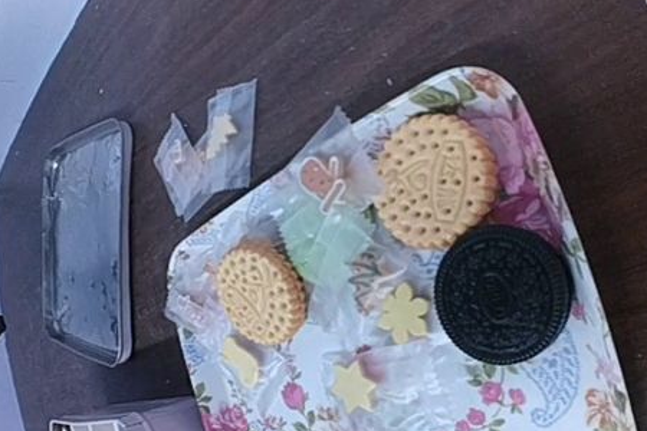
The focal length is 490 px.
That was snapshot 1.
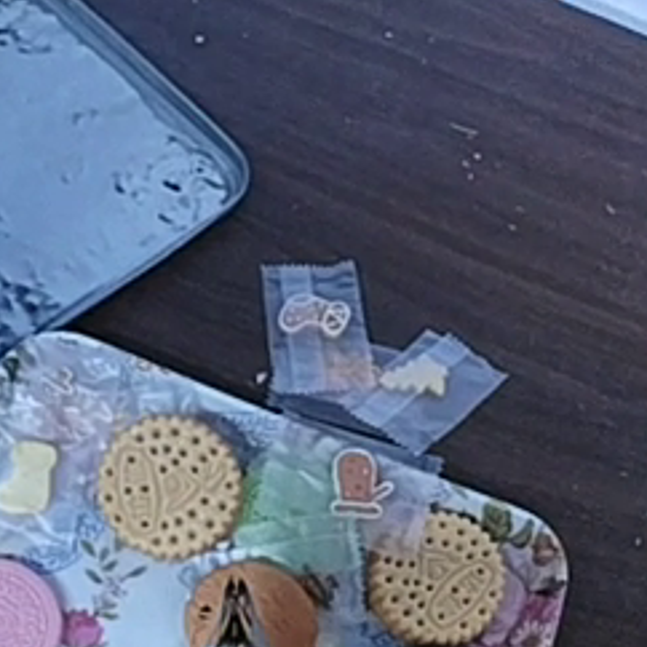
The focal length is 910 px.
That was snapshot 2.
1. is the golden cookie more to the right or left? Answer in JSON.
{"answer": "left"}
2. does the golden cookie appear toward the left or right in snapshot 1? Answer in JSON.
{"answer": "right"}
